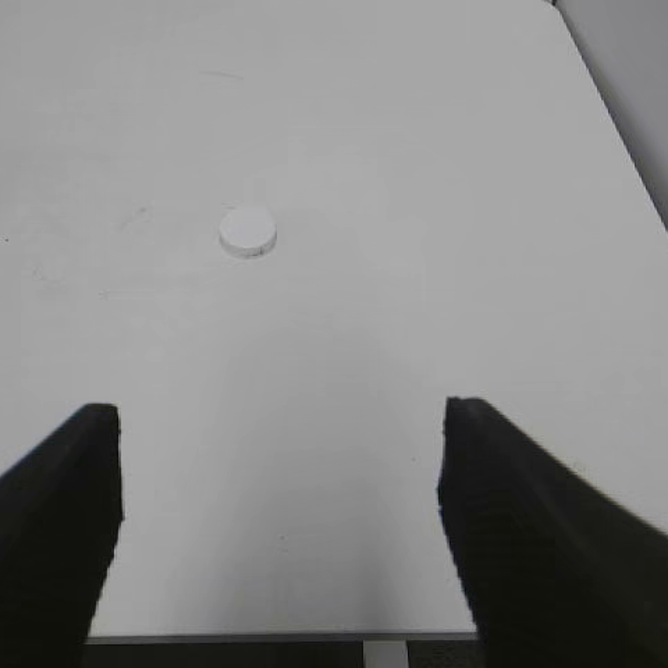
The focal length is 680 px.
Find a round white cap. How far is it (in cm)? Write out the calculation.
Location: (249, 226)
Edges: (220, 231), (276, 231)
Apparent size = 276 - 220 = 56 px
Physical size ≈ 3.8 cm
Distance = focal length · physical size / apparent size = 680 · 3.8 / 56 = 46.1 cm
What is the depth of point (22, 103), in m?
0.550
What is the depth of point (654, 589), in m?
0.067
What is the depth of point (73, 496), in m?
0.096
